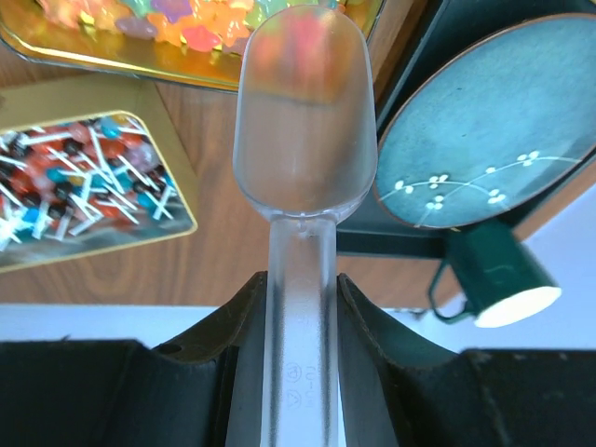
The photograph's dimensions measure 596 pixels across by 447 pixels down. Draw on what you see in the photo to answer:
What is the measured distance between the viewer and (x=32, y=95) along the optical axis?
21.8cm

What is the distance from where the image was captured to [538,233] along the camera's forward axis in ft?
1.614

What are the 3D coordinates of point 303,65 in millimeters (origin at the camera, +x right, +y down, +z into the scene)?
(-1, -61, 137)

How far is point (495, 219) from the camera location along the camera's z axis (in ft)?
1.330

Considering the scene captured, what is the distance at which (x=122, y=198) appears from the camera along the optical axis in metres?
0.290

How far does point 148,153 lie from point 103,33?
0.084 meters

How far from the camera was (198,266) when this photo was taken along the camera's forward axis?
41.4 centimetres

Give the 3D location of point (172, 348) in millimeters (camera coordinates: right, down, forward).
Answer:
(-26, 23, 71)

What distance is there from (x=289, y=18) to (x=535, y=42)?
20.0 centimetres

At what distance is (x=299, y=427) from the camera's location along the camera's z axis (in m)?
0.111

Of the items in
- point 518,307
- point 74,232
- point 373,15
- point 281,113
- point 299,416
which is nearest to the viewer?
point 299,416

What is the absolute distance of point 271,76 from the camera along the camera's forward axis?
0.139m

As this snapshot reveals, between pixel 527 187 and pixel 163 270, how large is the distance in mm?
397

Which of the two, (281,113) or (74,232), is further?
(74,232)

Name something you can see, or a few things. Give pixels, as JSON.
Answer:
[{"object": "clear scoop", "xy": [304, 140]}]

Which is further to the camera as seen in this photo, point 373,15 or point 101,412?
point 373,15

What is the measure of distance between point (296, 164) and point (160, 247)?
11.45 inches

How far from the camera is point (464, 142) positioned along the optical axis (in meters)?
0.321
